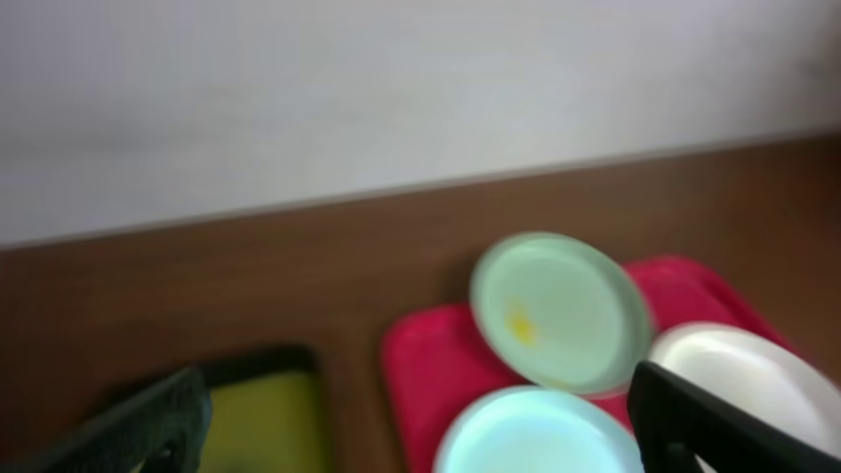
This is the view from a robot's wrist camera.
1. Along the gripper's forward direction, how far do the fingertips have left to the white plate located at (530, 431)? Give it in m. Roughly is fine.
0.20 metres
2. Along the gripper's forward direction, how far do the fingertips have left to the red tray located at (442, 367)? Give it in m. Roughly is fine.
0.26 metres
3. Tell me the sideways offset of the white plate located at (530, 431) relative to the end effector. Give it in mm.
right: 98 millimetres
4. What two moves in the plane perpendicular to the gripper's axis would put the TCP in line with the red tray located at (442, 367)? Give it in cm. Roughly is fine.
right: 2 centimetres, down: 23 centimetres
